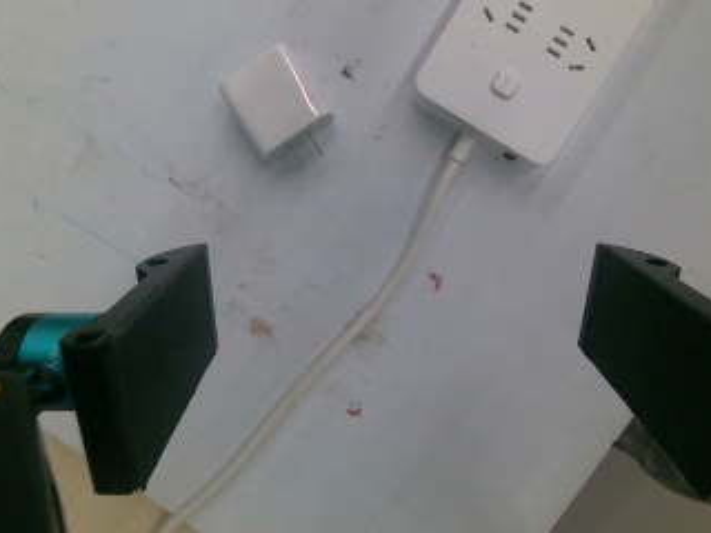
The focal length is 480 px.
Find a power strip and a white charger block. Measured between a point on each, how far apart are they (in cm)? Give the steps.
Power strip: at (523, 54), depth ≈ 25.3 cm
White charger block: at (278, 105), depth ≈ 26.4 cm
Difference across the image ≈ 13.3 cm
Depth difference = 26.4 - 25.3 = 1.1 cm
Straight-line distance = √(difference across the image² + depth difference²) = √(13.3² + 1.1²) = 13.3 cm
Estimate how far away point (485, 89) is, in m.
0.255
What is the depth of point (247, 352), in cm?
30.5
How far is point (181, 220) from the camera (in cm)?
30.2
